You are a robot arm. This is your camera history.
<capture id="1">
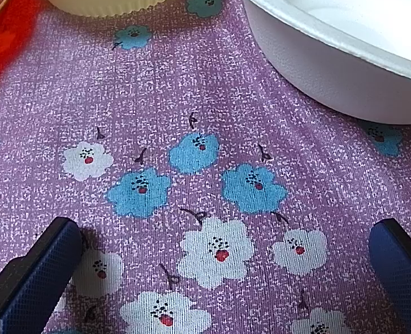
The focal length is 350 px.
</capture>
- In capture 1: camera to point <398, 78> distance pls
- About 0.086m
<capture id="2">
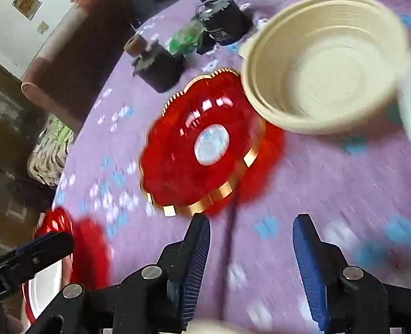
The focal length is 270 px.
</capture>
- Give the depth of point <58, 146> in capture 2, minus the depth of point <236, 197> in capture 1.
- 1.797m
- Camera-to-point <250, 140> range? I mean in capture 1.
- About 0.137m
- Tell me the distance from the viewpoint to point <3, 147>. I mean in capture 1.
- About 0.143m
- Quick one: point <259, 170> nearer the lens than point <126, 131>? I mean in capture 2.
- Yes
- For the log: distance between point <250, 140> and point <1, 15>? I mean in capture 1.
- About 0.153m
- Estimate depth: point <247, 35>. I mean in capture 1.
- About 0.167m
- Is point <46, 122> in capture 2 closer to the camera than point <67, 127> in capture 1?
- No
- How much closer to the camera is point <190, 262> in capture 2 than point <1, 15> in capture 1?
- 0.064m
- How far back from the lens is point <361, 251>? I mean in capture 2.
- About 0.156m
